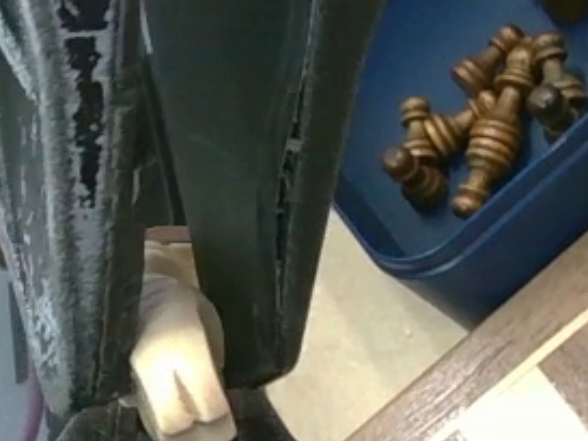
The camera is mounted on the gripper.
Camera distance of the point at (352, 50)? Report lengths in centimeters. 10.1 centimeters
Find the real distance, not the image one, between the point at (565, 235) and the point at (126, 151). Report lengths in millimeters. 211 millimeters
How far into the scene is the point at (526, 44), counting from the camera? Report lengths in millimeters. 337 millimeters
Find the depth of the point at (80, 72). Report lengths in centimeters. 8.7 centimeters
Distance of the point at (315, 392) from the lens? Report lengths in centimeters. 34.7 centimeters
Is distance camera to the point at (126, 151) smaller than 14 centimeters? yes
